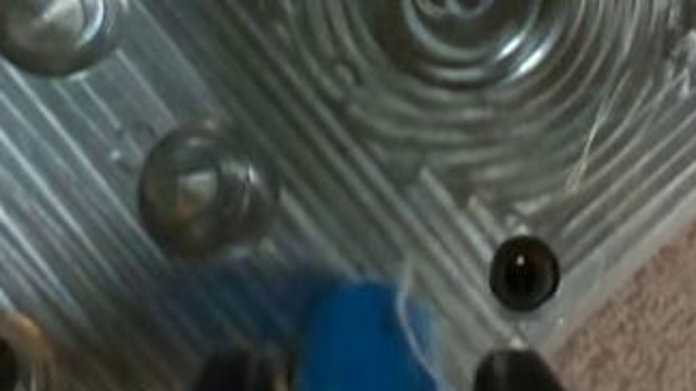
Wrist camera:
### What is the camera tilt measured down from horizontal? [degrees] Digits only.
73

